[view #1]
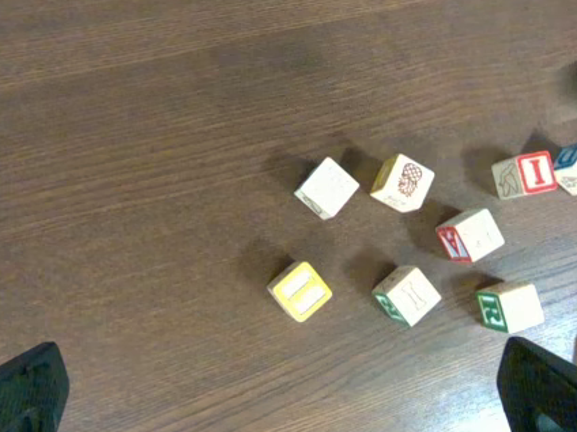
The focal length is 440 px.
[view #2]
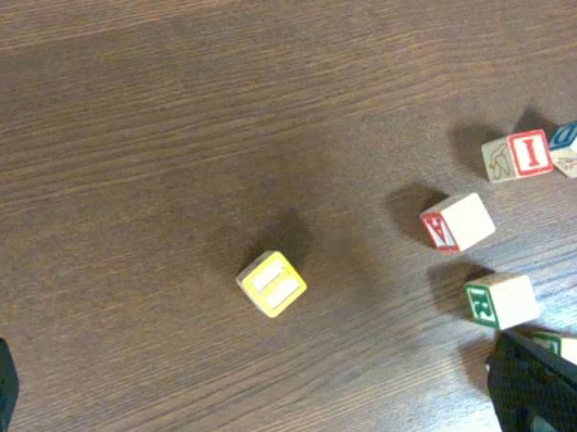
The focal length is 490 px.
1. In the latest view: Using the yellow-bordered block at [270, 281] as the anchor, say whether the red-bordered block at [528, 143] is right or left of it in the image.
Right.
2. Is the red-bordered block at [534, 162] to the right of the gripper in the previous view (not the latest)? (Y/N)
Y.
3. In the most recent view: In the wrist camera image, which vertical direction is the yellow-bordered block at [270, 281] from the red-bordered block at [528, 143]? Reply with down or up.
Down.
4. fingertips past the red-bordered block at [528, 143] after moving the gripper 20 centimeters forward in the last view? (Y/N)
N.
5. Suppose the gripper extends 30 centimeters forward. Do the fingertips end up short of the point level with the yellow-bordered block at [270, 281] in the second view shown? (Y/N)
N.
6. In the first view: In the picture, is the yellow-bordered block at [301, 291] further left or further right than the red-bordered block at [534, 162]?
Left.
